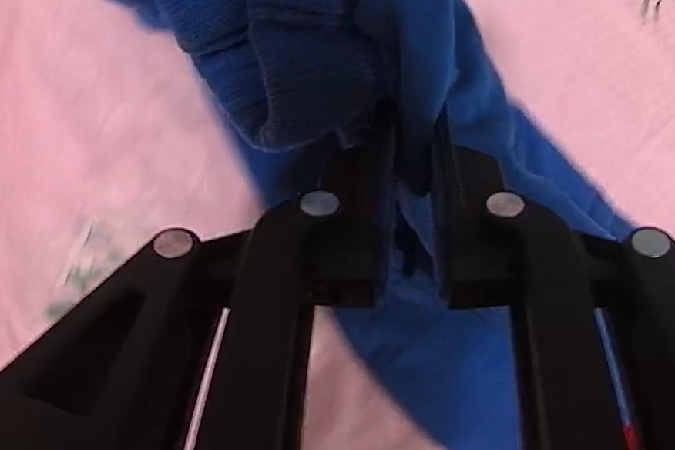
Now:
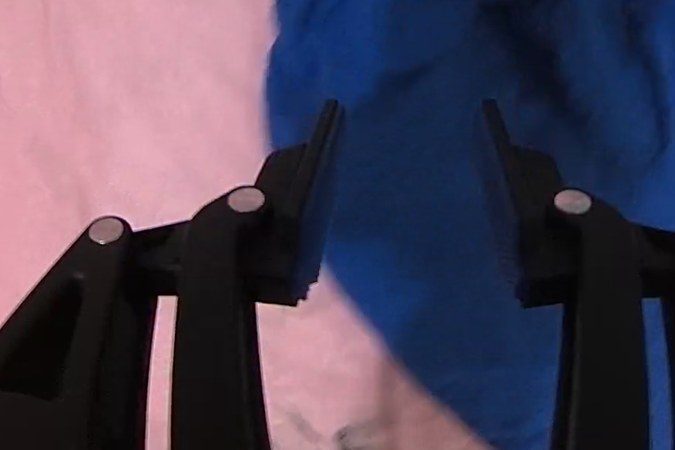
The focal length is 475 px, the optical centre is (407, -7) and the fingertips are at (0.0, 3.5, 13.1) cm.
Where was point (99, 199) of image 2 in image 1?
[30, 6]
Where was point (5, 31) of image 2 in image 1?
out of view
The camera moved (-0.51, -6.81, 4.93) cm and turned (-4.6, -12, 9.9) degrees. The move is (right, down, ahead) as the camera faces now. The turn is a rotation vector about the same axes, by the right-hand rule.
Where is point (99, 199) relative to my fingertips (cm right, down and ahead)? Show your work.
Match in image 1: (30, 6)
Lens distortion: too large to triangulate
Depth ≈ 15.3 cm
Right of the camera ≈ -12.9 cm
Down from the camera ≈ 8.6 cm
From the fingertips = (right, down, depth) - fingertips = (-12.9, 8.6, 15.3) - (0.0, 3.5, 13.1) = (-12.9, 5.1, 2.2) cm
Would the fingertips close on that exact spot? no
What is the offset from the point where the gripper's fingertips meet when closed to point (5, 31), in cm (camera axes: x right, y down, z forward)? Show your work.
Match in image 1: out of view, so can't triangulate
Depth ≈ 16.9 cm
Right of the camera ≈ -19.7 cm
Down from the camera ≈ 1.9 cm
From the fingertips = (right, down, depth) - fingertips = (-19.7, 1.9, 16.9) - (0.0, 3.5, 13.1) = (-19.7, -1.6, 3.8) cm
Would the fingertips close on that exact spot? no
